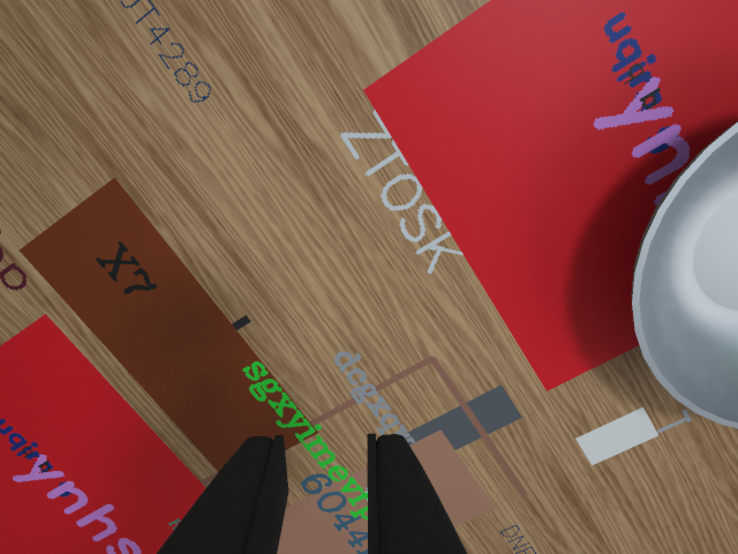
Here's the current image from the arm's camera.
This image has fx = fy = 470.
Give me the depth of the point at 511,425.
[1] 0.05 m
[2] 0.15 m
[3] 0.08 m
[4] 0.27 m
4
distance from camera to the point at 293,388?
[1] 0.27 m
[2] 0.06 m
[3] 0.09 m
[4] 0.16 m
1
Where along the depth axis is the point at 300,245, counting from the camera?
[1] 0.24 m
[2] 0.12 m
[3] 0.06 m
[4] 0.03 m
1
